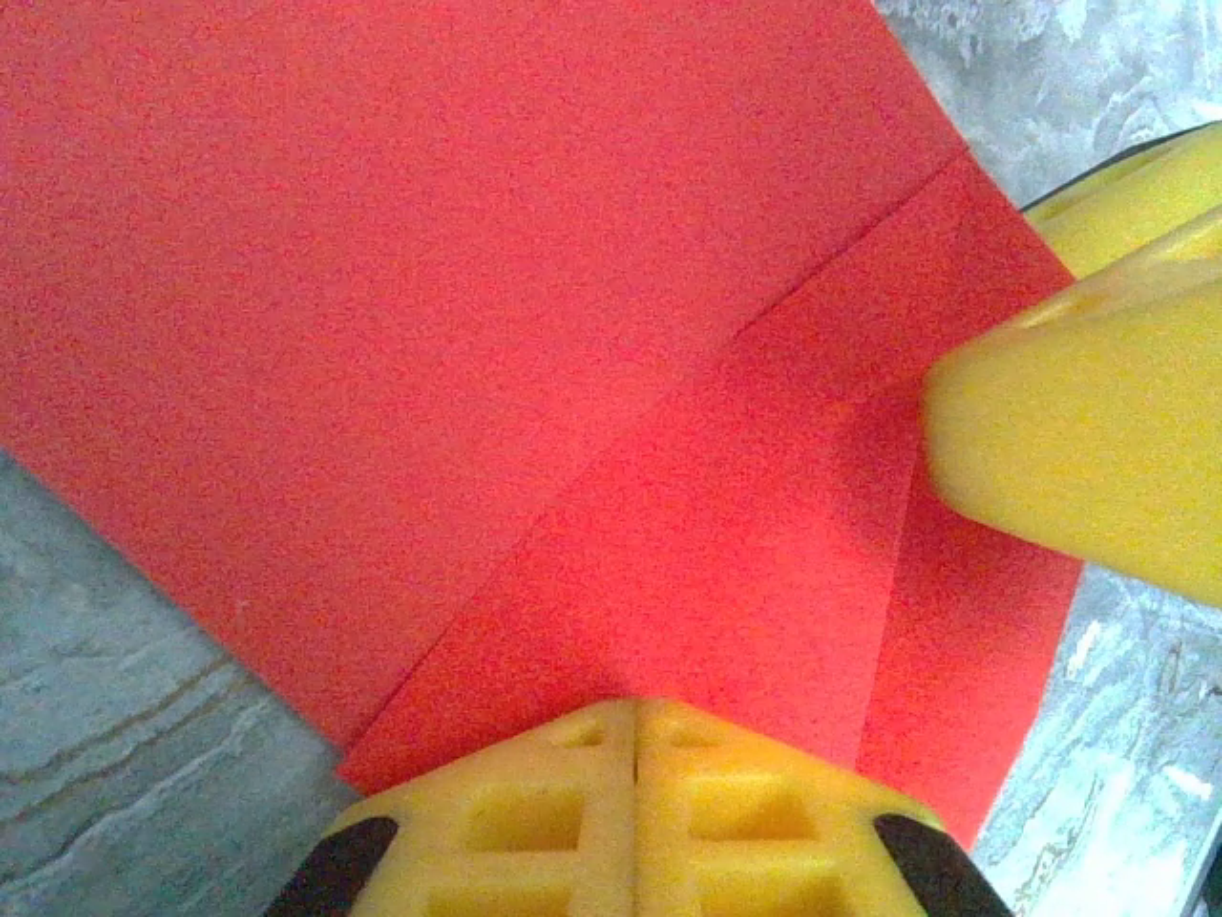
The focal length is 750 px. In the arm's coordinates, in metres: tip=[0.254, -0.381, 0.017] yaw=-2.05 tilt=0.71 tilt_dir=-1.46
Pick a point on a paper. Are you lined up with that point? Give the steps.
Paper: at (480, 325)
Where the gripper would land if it went straight down: (621, 735)
Error right in the image ≈ -0.019 m
Error up in the image ≈ 0.050 m
Image right, in the arm's axes = (cos(yaw), sin(yaw)) = (cos(-2.05), sin(-2.05)) = (-0.461, -0.887)
Image up, in the arm's axes = (-sin(yaw), cos(yaw)) = (0.887, -0.461)
Move = error right × image right + error up × image up = -0.019 × (-0.461, -0.887) + 0.050 × (0.887, -0.461) = (0.053, -0.006) m
Goal = tip + move = (0.254, -0.381) + (0.053, -0.006) = (0.307, -0.387) m
Length of the move = √(0.053² + (-0.006)²) = 0.053 m
Lined up (within 0.02 m)? 0.053 ≥ 0.02, so no
